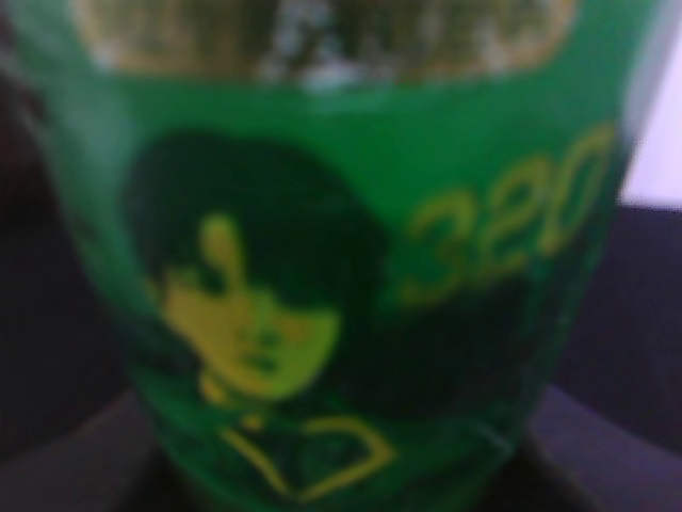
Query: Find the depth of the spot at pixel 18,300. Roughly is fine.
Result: The spot at pixel 18,300 sits about 0.17 meters away.
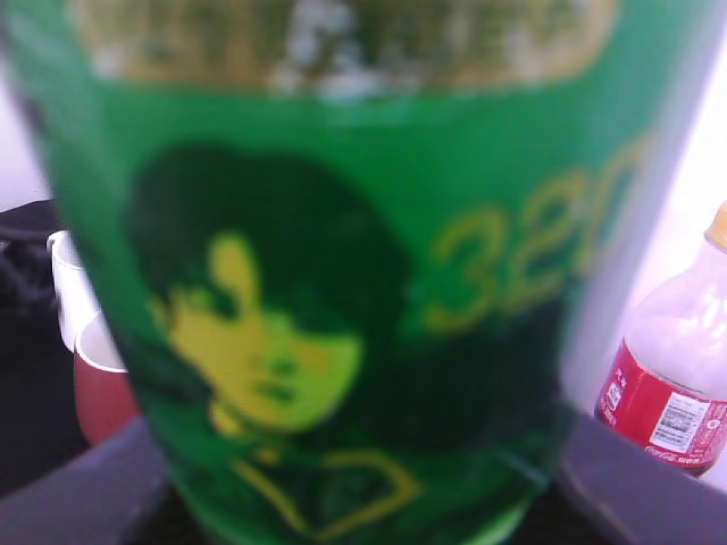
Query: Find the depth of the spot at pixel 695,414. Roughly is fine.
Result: The spot at pixel 695,414 sits about 0.25 meters away.
